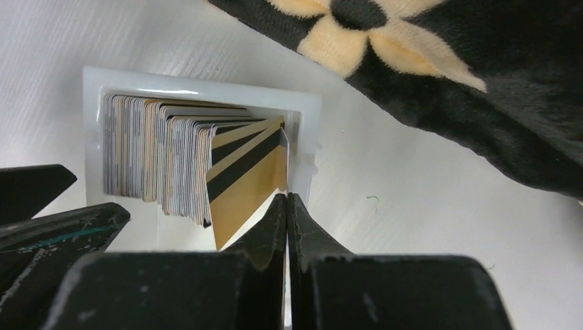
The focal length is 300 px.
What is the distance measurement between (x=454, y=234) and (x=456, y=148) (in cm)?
7.8

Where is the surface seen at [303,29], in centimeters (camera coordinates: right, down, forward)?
(0.7, -7.4, 16.0)

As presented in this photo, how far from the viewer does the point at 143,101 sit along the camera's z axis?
0.490 ft

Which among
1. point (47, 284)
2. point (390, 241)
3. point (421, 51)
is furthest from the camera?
point (390, 241)

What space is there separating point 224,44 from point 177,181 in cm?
11.5

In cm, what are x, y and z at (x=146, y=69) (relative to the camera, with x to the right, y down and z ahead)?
(-10.6, -7.1, 21.8)

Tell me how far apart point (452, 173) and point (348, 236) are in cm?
10.3

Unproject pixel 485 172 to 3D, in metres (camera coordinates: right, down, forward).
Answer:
(0.167, 0.006, 0.253)

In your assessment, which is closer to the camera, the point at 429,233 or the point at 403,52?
the point at 403,52

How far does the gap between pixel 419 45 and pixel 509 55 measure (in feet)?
0.127

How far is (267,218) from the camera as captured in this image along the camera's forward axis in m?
0.108

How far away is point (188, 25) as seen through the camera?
21.4 cm

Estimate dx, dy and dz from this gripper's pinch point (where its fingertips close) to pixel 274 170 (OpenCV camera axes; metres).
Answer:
(-0.007, -0.014, 0.018)

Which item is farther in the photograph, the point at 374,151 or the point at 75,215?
the point at 374,151

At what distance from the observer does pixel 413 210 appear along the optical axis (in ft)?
0.841

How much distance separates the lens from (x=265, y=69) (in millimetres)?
224

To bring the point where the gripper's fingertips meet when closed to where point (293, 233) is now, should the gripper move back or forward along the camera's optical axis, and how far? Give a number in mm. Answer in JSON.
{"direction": "back", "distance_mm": 56}

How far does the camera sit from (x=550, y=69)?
11.4cm

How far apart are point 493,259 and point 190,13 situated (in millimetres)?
331

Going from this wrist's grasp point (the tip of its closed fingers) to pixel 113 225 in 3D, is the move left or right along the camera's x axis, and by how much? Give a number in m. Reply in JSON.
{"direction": "left", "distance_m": 0.084}

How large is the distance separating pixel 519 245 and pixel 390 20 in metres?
0.256

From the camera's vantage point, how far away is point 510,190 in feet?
0.845

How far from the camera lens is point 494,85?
0.139 m

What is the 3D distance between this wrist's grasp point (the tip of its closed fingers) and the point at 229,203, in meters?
0.031

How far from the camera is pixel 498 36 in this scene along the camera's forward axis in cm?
11.2

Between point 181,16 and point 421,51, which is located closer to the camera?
point 421,51

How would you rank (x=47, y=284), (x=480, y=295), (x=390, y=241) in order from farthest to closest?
1. (x=390, y=241)
2. (x=47, y=284)
3. (x=480, y=295)
